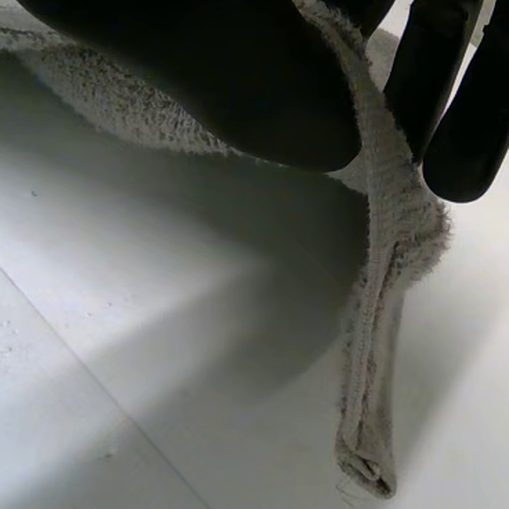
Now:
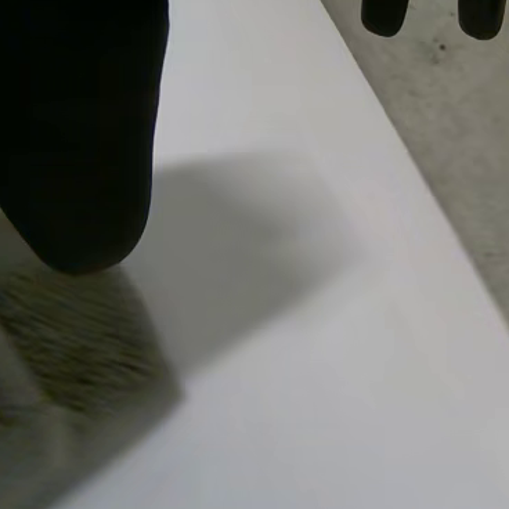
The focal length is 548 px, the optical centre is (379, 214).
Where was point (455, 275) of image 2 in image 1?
out of view
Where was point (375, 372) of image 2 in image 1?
out of view
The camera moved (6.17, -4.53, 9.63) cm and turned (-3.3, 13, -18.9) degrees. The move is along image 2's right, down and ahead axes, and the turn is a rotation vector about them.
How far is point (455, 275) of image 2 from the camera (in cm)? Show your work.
Match in image 1: out of view, so can't triangulate
Estimated depth ≈ 47.0 cm
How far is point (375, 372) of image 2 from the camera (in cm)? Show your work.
Match in image 1: out of view, so can't triangulate
Estimated depth ≈ 30.1 cm
